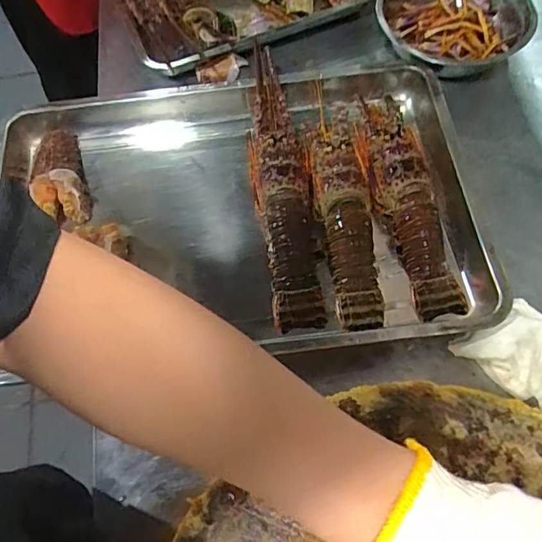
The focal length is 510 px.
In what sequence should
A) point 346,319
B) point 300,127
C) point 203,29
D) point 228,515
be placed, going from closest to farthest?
point 228,515
point 346,319
point 300,127
point 203,29

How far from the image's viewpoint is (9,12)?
50.95 inches

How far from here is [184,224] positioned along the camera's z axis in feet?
2.120

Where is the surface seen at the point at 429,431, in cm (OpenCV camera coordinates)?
(12.2, 12.3, 39.1)

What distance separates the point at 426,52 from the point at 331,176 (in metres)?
0.281

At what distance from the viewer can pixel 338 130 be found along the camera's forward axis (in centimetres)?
65.7

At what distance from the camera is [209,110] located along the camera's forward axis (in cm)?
69.7

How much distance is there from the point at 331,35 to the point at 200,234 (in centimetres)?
35.5

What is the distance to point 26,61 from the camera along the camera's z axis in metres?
1.466

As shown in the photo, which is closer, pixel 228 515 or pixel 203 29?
pixel 228 515

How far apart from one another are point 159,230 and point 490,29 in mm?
535

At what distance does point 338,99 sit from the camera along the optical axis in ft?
2.240

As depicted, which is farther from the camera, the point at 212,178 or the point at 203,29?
the point at 203,29

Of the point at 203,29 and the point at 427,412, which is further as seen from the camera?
the point at 203,29

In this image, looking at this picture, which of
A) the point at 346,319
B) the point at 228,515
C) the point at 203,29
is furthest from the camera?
the point at 203,29

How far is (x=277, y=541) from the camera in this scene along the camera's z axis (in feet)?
1.188

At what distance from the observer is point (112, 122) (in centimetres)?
68.1

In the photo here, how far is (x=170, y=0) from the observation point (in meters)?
0.725

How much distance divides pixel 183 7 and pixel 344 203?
1.326 ft

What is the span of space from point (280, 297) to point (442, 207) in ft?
0.753

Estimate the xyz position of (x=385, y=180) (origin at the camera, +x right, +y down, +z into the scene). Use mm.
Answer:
(134, -106, 598)

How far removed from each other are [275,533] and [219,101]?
1.750 ft

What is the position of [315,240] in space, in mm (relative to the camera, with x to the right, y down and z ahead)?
(52, -36, 600)
